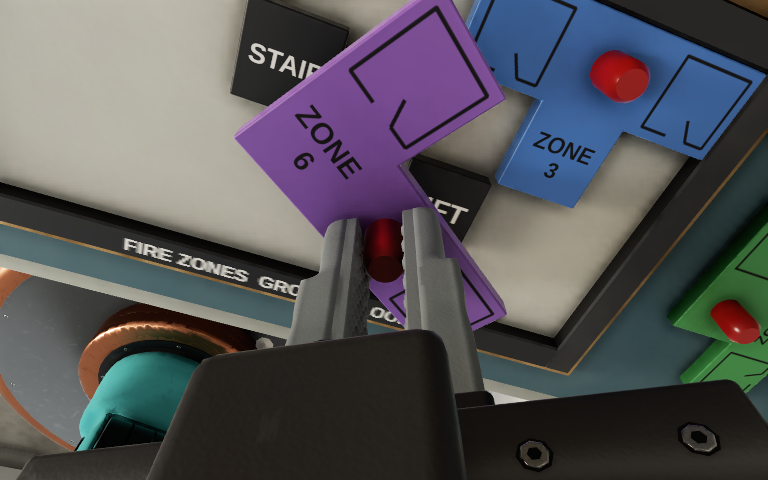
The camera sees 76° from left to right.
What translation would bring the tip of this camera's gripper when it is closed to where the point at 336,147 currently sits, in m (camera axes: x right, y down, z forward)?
(-0.015, -0.027, -0.015)

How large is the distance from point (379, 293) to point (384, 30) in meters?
0.088

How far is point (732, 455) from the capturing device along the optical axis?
60 millimetres

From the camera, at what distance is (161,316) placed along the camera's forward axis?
25.59 inches

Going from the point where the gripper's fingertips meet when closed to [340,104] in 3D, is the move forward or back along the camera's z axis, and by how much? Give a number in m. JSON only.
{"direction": "back", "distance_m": 0.023}

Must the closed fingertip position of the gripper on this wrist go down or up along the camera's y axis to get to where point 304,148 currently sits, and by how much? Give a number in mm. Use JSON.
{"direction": "up", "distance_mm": 27}

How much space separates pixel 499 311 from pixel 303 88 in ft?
0.338

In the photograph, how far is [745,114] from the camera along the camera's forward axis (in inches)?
7.14

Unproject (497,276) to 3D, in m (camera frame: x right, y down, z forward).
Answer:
(0.054, 0.017, 0.233)

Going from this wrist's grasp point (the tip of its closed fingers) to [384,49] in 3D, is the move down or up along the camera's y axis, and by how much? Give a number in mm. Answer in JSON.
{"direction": "up", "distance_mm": 50}

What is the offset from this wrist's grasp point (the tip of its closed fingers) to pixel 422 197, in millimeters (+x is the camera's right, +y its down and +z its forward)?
(12, -13, -6)

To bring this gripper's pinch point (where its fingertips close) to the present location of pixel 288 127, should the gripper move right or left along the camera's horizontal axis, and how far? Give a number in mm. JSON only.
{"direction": "left", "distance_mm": 28}

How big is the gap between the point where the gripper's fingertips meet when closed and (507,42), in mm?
80

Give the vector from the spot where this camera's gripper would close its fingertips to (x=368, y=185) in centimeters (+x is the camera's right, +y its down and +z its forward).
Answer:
(-0.5, -1.6, -0.9)

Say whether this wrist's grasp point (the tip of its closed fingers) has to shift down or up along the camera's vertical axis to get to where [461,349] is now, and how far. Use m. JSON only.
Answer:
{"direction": "down", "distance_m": 0.023}

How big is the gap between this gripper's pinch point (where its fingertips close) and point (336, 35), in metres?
0.072

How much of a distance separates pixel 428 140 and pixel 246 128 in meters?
0.053

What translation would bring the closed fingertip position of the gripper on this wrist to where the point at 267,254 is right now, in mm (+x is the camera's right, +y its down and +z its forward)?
(-54, 7, 67)

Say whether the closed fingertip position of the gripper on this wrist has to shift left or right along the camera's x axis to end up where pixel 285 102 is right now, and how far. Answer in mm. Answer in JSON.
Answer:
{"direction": "left", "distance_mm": 28}

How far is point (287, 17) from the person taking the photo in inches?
6.46
